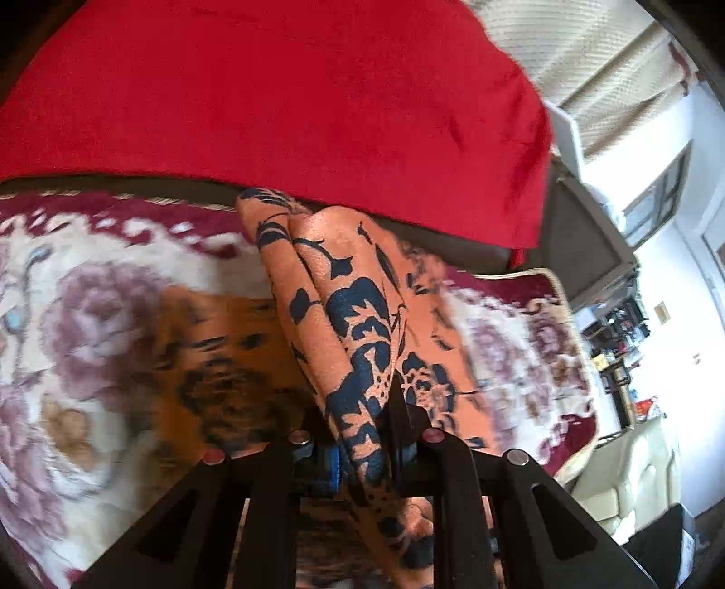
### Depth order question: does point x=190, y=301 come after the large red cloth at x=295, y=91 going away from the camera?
no

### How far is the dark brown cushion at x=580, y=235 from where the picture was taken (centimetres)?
I'd say 78.3 cm.

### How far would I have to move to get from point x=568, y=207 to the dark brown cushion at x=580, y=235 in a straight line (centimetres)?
About 12.2 cm.

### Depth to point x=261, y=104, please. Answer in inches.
Maybe 11.1 in.

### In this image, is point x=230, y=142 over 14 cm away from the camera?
yes

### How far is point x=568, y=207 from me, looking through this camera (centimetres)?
It's 80.6 cm away.

